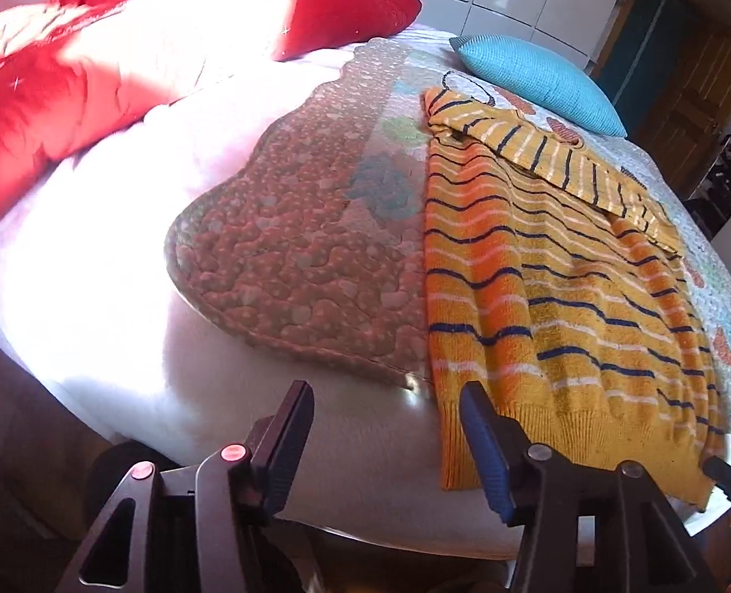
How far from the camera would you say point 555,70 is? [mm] About 489 mm from the camera.
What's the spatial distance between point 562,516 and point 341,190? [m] Approximately 0.243 m.
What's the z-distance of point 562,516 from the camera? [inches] About 1.9 in.
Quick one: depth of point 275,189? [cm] It's 23.3 cm away.
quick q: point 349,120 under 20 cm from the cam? No.
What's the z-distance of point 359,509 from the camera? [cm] The camera is 12.6 cm from point 359,509.
